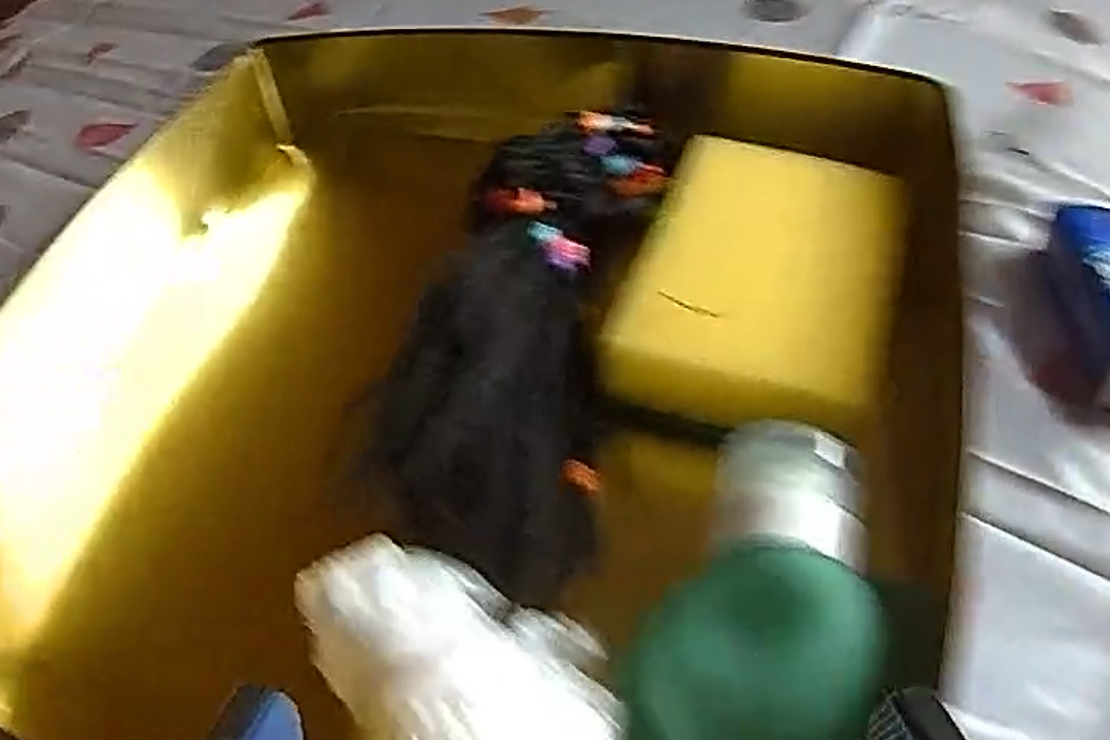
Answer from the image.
If an outpainting tool extended the scene outward past the yellow sponge, away from the white fluffy wad, which border would grow, left or right?
[A] right [B] left
[A] right
If a plate must go to the left of both the yellow sponge and the white fluffy wad in the image, which one must it go beside, the white fluffy wad or the yellow sponge?
[A] the white fluffy wad [B] the yellow sponge
[A] the white fluffy wad
Imagine walking toward the camera from a point far beyond both objects along its line of sight. Which would you reach first, the white fluffy wad or the yellow sponge?
[A] the white fluffy wad [B] the yellow sponge
[B] the yellow sponge
With y measured downward from the top of the image, whose center has the lower y number, the yellow sponge or the white fluffy wad?
[A] the yellow sponge [B] the white fluffy wad
[A] the yellow sponge
